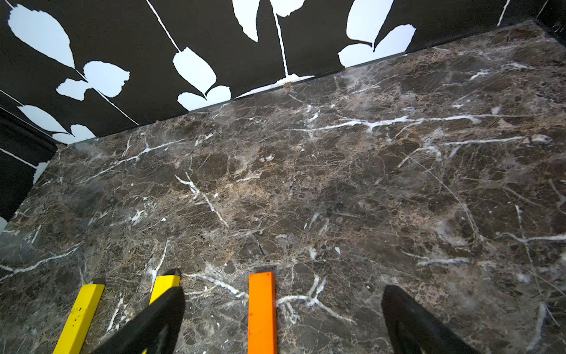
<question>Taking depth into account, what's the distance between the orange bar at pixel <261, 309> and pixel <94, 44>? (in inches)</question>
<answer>Best guess: 21.8 inches.</answer>
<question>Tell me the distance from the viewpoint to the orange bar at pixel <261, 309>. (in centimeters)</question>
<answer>Somewhere near 22.4 centimeters.</answer>
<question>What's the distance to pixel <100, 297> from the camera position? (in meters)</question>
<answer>Pixel <100, 297> sits about 0.303 meters away.</answer>
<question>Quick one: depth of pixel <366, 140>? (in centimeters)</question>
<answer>Roughly 30.8 centimeters.</answer>
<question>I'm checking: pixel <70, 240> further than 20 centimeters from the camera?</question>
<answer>yes</answer>
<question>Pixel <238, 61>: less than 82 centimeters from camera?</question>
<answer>yes</answer>
